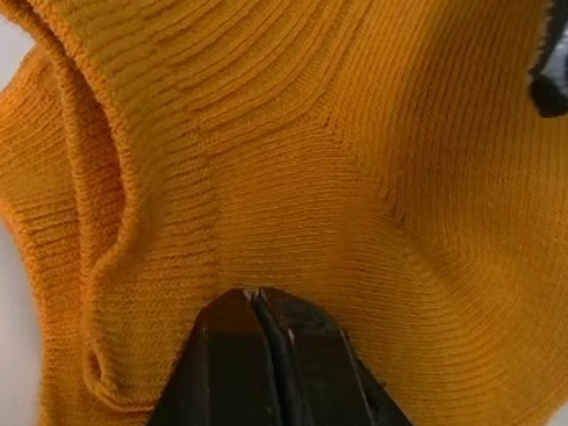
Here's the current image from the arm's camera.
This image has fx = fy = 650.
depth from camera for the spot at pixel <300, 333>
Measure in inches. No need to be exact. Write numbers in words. Three inches
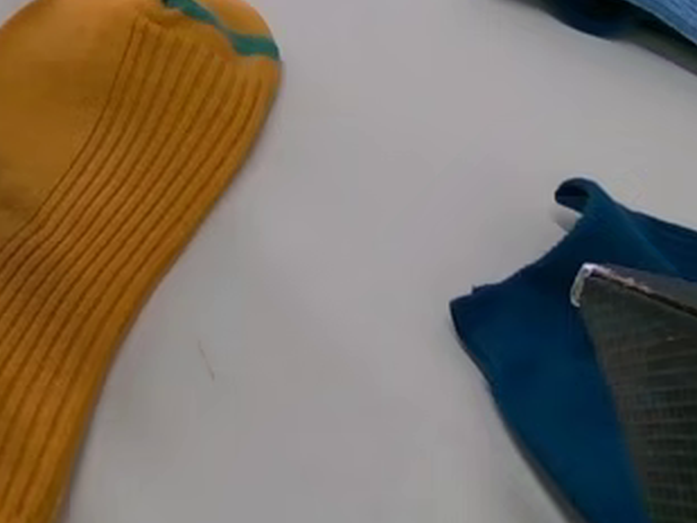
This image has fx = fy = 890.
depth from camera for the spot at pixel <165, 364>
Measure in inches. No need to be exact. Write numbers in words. Seven inches
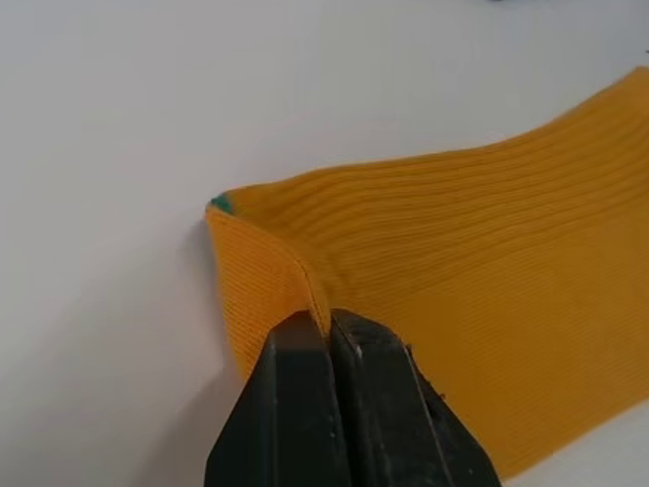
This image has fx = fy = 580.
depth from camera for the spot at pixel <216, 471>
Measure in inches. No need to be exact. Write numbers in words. Two inches
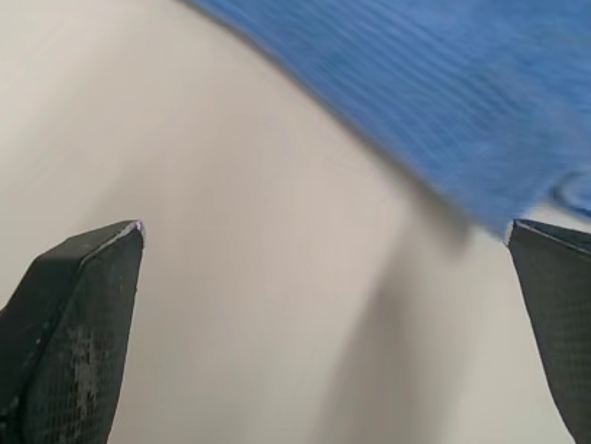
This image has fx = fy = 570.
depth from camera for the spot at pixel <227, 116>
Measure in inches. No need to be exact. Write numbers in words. Five inches
